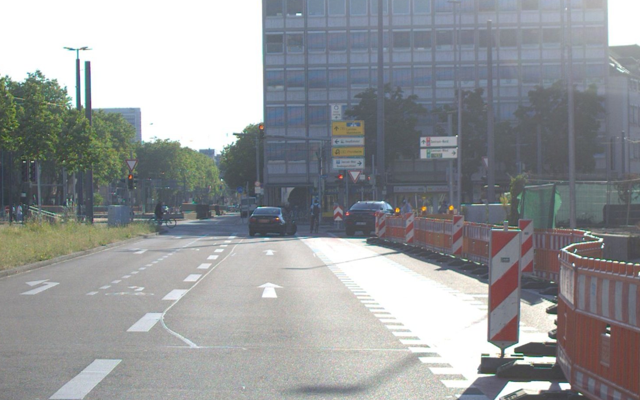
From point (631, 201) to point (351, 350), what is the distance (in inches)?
2020

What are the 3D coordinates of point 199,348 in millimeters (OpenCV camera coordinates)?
(-1271, 1557, 15801)

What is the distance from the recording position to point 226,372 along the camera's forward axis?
1369 centimetres

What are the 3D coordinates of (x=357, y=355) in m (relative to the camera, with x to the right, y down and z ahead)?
(0.39, 1.60, 15.53)

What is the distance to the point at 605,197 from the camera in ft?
216

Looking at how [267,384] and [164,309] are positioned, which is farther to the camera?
[164,309]

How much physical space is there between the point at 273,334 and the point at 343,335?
2.82 feet

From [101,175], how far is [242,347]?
57.8 metres

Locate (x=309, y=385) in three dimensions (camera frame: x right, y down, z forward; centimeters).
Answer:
(-9, 158, 1289)

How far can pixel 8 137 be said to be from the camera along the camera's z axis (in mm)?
45095

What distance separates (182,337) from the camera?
17.0m

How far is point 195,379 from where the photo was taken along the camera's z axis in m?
13.0

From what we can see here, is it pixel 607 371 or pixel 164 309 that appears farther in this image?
pixel 164 309

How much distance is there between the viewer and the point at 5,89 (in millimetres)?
45147

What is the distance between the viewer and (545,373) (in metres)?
13.2

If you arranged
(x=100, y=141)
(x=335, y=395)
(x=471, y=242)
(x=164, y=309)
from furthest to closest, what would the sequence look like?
1. (x=100, y=141)
2. (x=471, y=242)
3. (x=164, y=309)
4. (x=335, y=395)

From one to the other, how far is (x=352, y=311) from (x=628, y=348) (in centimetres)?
1218

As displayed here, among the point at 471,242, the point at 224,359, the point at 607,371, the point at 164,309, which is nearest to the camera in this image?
the point at 607,371

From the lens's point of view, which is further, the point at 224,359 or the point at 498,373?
the point at 224,359

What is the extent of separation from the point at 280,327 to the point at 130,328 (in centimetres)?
191

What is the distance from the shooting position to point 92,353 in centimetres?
1514

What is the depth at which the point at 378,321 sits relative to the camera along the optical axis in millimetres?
20053

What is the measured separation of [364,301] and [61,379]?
11.7m
